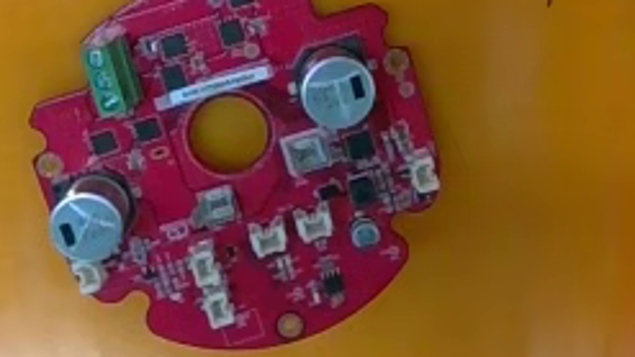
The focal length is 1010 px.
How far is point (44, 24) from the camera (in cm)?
23.1
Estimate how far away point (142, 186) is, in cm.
23.5
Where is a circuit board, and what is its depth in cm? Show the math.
Pixel: (122, 181)
Opposite edges: (51, 211), (426, 111)
Apparent size = sqrt((426 - 51)^2 + (211 - 111)^2) = 388 px
Physical size ≈ 8.9 cm
Distance = focal length * physical size / apparent size = 1010 * 8.9 / 388 = 23.2 cm
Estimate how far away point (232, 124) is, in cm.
23.8
